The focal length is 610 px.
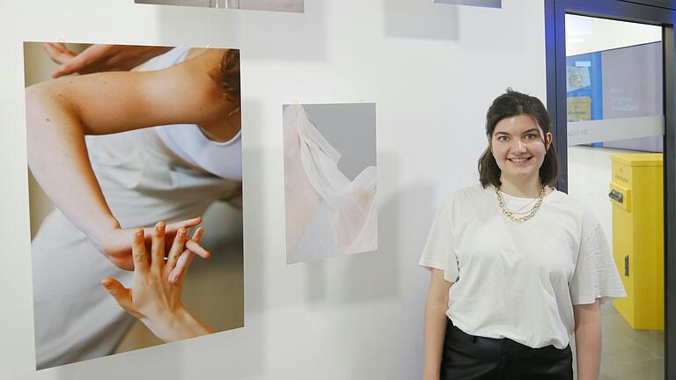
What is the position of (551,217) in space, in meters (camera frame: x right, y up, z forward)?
(0.64, -0.08, 1.82)

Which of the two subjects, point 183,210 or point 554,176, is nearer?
point 183,210

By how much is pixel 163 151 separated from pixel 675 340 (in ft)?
8.63

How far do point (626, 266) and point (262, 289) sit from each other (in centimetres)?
191

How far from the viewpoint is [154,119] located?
152cm

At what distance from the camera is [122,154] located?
1480 millimetres

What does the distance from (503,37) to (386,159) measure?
0.71m

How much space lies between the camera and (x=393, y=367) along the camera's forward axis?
2127 millimetres

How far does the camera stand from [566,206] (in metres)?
1.84

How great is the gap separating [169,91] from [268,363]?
871 millimetres

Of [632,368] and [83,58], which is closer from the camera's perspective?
[83,58]

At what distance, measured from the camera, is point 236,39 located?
1.75 m

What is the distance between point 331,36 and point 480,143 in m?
0.74

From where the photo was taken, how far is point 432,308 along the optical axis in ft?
6.25

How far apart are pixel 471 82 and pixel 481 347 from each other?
3.17 ft

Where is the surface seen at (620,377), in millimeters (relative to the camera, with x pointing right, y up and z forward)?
(1306, -868, 2816)

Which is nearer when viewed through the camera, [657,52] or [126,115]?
[126,115]

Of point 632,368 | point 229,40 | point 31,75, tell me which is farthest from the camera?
point 632,368

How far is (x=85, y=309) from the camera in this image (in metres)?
1.47

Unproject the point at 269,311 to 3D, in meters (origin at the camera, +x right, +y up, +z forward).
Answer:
(-0.21, -0.37, 1.85)

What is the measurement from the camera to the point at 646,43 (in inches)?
113

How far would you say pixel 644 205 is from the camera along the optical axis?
9.53 feet

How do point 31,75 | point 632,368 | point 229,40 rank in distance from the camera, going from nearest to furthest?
1. point 31,75
2. point 229,40
3. point 632,368
